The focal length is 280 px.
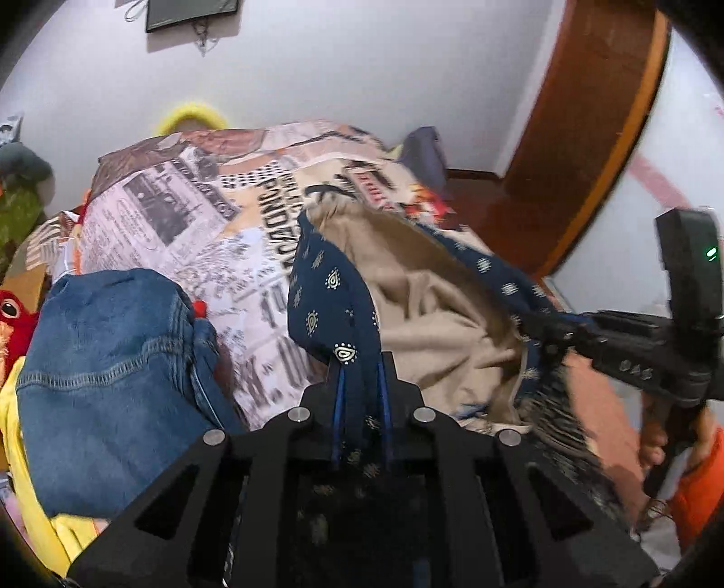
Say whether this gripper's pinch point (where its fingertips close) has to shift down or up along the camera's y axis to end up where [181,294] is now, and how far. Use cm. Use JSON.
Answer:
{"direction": "up", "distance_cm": 3.2}

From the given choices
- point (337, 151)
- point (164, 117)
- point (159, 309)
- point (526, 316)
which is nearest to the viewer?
point (526, 316)

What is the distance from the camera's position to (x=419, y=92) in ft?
4.004

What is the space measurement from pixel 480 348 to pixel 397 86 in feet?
4.850

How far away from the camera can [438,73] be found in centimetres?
114.1

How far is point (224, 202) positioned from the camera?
1.420ft

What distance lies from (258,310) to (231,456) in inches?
9.77

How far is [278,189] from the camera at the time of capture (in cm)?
45.0

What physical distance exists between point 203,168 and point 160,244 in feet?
0.614

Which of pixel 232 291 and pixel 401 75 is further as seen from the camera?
pixel 401 75

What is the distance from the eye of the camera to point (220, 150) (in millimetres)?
479

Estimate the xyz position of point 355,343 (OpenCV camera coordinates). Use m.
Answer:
(-0.003, 0.022, 0.115)

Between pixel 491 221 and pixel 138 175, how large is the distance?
1.708 meters

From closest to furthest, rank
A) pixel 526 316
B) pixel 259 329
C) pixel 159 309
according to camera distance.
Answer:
pixel 526 316
pixel 159 309
pixel 259 329

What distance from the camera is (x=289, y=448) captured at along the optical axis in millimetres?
64

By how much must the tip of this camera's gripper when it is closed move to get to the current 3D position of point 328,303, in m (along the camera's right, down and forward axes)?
(-0.016, -0.029, 0.001)

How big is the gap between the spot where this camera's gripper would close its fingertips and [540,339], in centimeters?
12.7

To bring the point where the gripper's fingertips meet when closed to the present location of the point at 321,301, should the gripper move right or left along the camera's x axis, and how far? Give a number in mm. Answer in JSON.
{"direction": "left", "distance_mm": 20}

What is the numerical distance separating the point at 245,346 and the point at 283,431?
0.763 ft

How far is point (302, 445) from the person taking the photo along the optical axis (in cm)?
6.8

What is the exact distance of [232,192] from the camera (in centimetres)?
44.6

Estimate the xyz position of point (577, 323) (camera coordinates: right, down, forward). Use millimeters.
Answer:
(140, 21, 142)

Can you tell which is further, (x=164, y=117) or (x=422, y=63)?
(x=422, y=63)

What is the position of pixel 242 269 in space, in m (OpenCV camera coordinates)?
(-0.150, -0.028, 0.323)

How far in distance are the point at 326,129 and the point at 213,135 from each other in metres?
0.266

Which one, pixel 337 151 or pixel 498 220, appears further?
pixel 498 220

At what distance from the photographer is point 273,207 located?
16.85 inches
